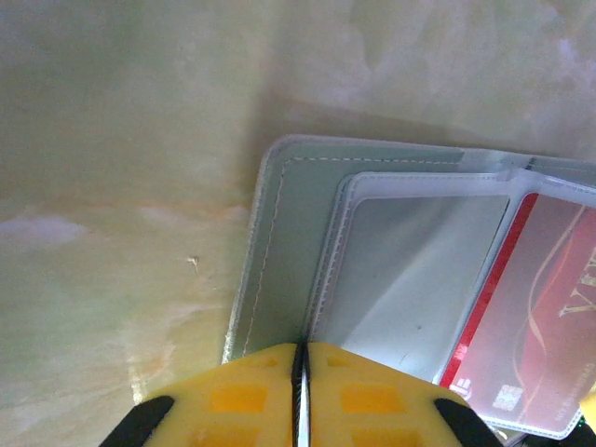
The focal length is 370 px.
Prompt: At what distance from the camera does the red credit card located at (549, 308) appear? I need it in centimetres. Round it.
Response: 12 cm

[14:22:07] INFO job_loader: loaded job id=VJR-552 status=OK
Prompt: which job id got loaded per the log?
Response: The loaded job id is VJR-552.

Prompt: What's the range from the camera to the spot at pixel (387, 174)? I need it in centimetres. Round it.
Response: 8 cm

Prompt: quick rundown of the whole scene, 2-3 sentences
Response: A grey-green stitched holder lies on a mottled green and tan surface, with a clear pocket and a red card visible at the right. Yellow gripper fingers come in from the bottom of the frame, meeting near the holder's edge. There's a small pale speck on the otherwise bare surface to the left.

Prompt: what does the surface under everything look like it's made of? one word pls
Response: Marble

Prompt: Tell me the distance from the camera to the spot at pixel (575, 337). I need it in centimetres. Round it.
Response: 13 cm

